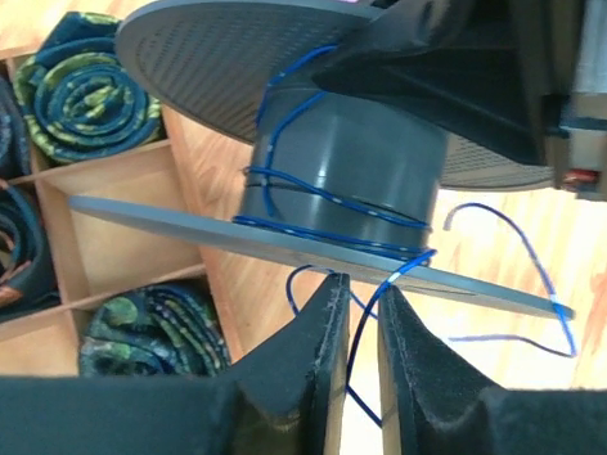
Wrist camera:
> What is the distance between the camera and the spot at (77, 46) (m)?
0.373 m.
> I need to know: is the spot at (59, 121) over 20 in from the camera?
No
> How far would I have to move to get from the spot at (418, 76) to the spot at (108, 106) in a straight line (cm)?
That's roughly 28.4 cm.
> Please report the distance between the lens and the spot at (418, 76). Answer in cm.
About 14.8 cm from the camera.
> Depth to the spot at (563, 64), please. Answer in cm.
It's roughly 9.1 cm from the lens.
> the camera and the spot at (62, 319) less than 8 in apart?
No
